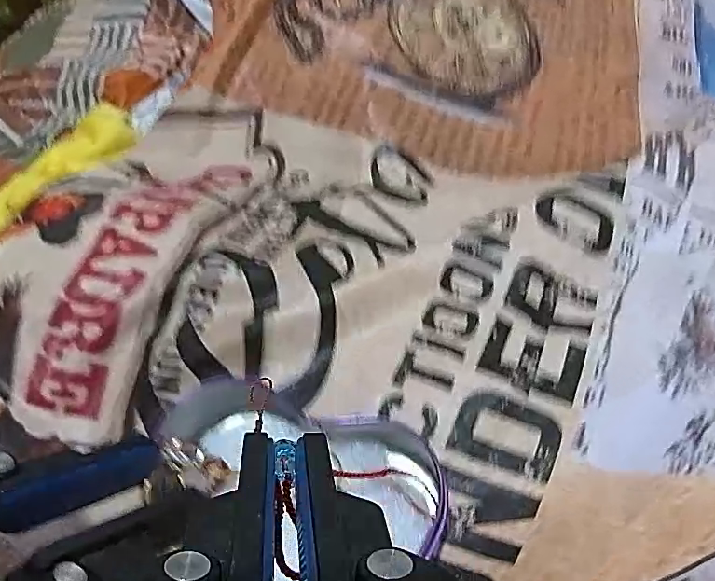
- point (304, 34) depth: 410 mm.
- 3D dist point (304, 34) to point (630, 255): 291 mm.
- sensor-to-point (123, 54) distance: 781 mm.
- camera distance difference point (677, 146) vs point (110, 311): 42 mm.
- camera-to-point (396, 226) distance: 311 mm.
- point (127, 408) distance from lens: 230 mm.
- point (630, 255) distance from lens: 249 mm.
